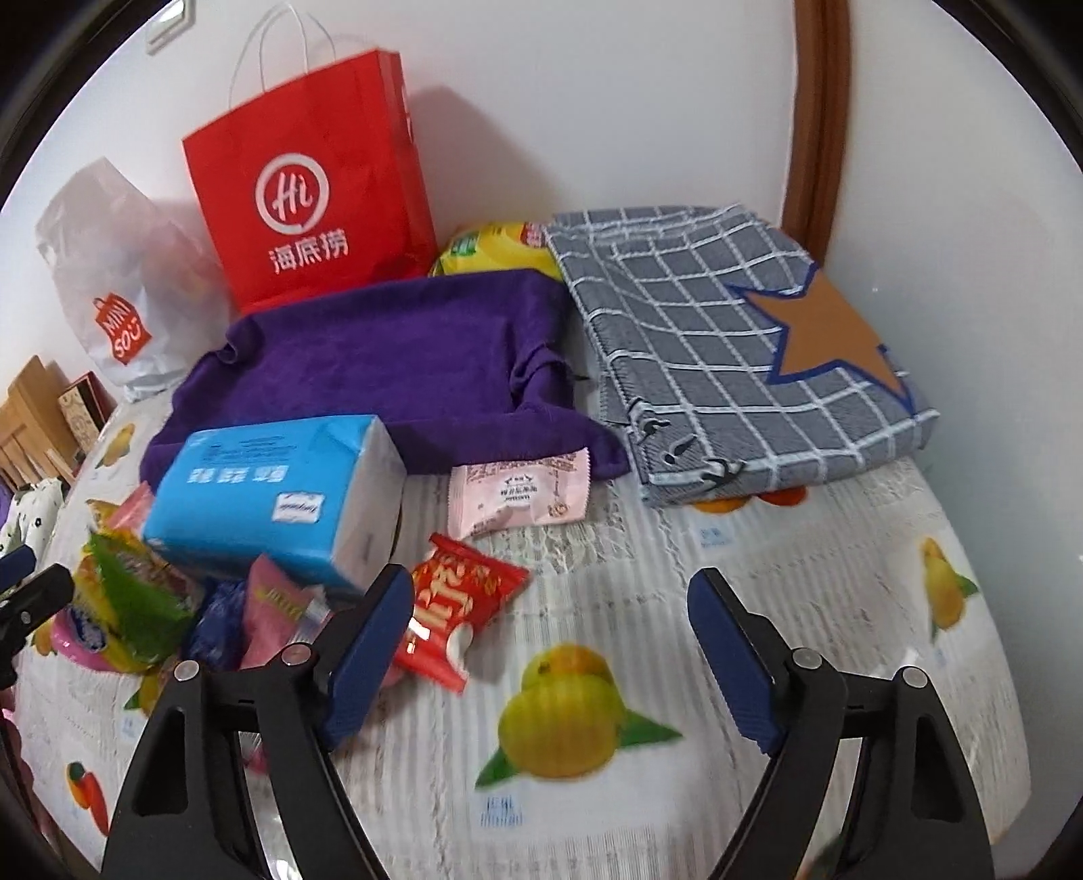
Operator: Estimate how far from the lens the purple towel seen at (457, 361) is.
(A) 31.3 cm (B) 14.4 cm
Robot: A
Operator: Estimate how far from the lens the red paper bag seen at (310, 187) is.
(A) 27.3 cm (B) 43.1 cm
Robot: A
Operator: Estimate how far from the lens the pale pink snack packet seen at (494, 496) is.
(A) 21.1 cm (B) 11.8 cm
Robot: A
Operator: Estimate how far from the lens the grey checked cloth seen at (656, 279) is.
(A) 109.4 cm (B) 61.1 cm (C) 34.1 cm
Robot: C
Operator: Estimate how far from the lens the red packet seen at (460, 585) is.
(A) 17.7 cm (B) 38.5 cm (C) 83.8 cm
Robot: A
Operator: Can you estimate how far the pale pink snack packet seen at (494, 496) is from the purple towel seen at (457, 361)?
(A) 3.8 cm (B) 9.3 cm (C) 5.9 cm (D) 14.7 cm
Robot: D
